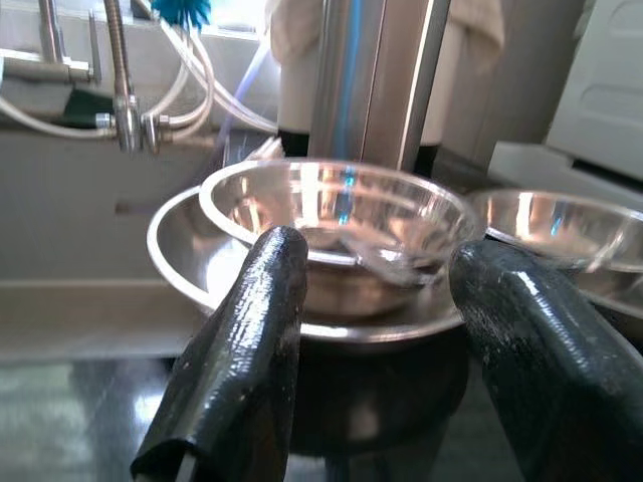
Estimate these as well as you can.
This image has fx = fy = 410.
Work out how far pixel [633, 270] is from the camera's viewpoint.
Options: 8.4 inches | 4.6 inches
8.4 inches
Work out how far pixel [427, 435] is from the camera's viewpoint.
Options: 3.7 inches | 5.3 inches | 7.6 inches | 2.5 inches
5.3 inches
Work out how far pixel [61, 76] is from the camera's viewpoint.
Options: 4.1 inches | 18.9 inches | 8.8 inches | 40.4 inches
18.9 inches
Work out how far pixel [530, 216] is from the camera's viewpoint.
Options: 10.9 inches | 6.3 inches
10.9 inches
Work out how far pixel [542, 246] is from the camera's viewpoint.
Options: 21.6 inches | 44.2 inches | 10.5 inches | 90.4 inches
10.5 inches
